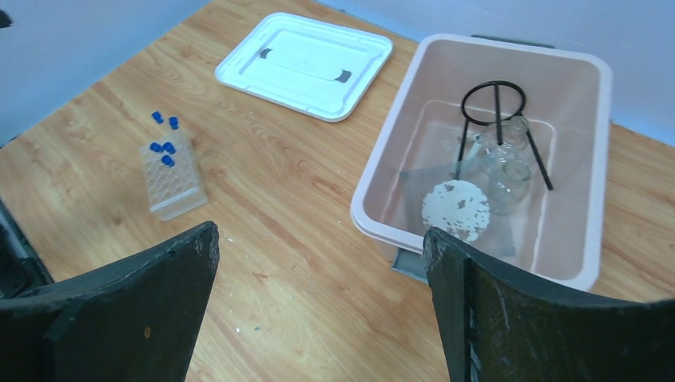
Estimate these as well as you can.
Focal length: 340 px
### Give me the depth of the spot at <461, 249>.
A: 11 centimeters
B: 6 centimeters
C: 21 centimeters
A

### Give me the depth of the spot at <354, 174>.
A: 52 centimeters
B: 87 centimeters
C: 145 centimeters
A

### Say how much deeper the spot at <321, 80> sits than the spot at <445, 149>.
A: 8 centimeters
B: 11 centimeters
B

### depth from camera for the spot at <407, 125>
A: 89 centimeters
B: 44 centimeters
B

